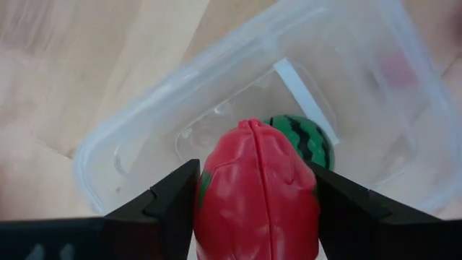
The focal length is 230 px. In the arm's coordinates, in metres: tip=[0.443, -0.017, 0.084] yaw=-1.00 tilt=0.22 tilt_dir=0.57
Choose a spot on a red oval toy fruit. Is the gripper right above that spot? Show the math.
Red oval toy fruit: at (256, 191)
Going straight down, the gripper lands at: (254, 173)
Gap right in the picture ~ -0.002 m
Gap up in the picture ~ 0.004 m
Picture right, in the arm's axes = (cos(yaw), sin(yaw)) = (cos(-1.00), sin(-1.00)) = (0.540, -0.841)
Picture up, in the arm's axes = (-sin(yaw), cos(yaw)) = (0.841, 0.540)
Move = gap right * picture right + gap up * picture up = -0.002 * (0.540, -0.841) + 0.004 * (0.841, 0.540) = (0.002, 0.004) m
Target = tip + move = (0.443, -0.017) + (0.002, 0.004) = (0.445, -0.013) m
Distance to move = sqrt(0.002**2 + 0.004**2) = 0.004 m
Lined up (within 0.02 m)? 0.004 < 0.02, so yes
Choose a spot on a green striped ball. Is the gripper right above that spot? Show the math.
Green striped ball: at (303, 137)
Going straight down, the gripper lands at: (254, 173)
Gap right in the picture ~ 0.034 m
Gap up in the picture ~ 0.010 m
Picture right, in the arm's axes = (cos(yaw), sin(yaw)) = (cos(-1.00), sin(-1.00)) = (0.540, -0.841)
Picture up, in the arm's axes = (-sin(yaw), cos(yaw)) = (0.841, 0.540)
Move = gap right * picture right + gap up * picture up = 0.034 * (0.540, -0.841) + 0.010 * (0.841, 0.540) = (0.027, -0.023) m
Target = tip + move = (0.443, -0.017) + (0.027, -0.023) = (0.470, -0.040) m
Distance to move = sqrt(0.027**2 + (-0.023)**2) = 0.035 m
Lined up (within 0.02 m)? 0.035 >= 0.02, so no
